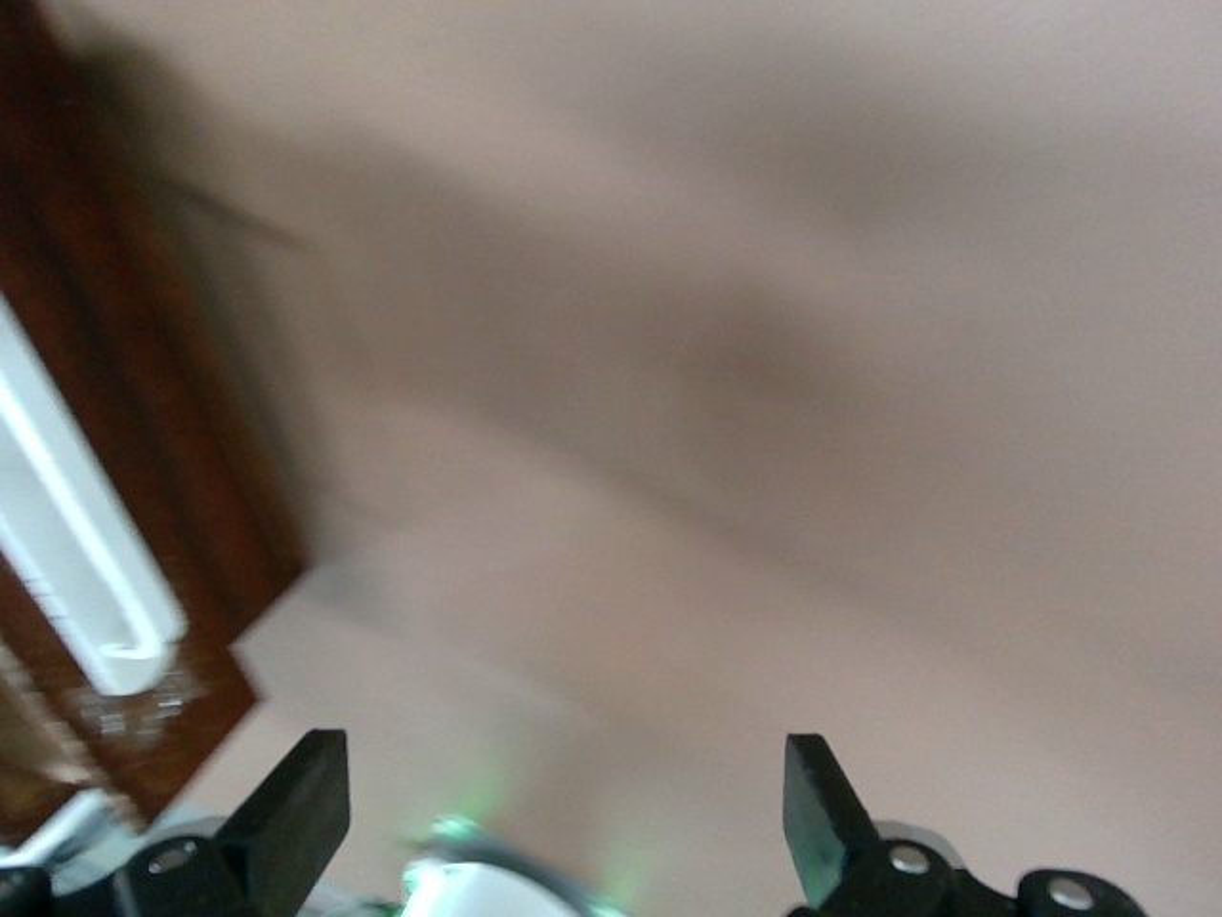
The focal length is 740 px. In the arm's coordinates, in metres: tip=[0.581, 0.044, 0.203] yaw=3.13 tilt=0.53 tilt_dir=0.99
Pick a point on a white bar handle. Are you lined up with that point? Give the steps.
White bar handle: at (86, 554)
Going straight down, the gripper lands at: (726, 332)
Offset right in the picture ≈ -0.298 m
Offset up in the picture ≈ -0.111 m
Picture right, in the arm's axes = (cos(yaw), sin(yaw)) = (cos(3.13), sin(3.13)) = (-1.000, 0.012)
Picture up, in the arm's axes = (-sin(yaw), cos(yaw)) = (-0.012, -1.000)
Move = offset right × picture right + offset up × picture up = -0.298 × (-1.000, 0.012) + (-0.111) × (-0.012, -1.000) = (0.299, 0.107) m
New position = tip + move = (0.581, 0.044) + (0.299, 0.107) = (0.880, 0.151) m
Length of the move = √(0.299² + 0.107²) = 0.318 m
Lined up (within 0.02 m)? 0.318 ≥ 0.02, so no
